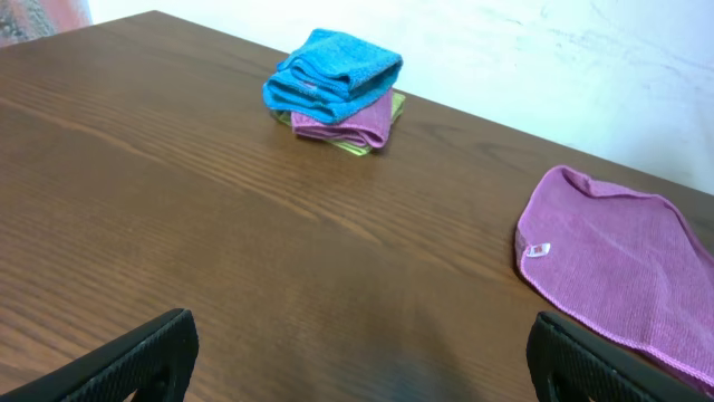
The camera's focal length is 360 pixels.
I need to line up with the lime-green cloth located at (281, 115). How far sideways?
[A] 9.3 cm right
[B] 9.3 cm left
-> B
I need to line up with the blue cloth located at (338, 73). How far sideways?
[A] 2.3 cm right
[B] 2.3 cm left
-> B
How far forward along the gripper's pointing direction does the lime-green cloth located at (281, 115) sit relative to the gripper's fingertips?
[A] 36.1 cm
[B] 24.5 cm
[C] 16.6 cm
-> A
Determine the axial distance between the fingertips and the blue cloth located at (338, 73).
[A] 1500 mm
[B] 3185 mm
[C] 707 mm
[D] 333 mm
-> D
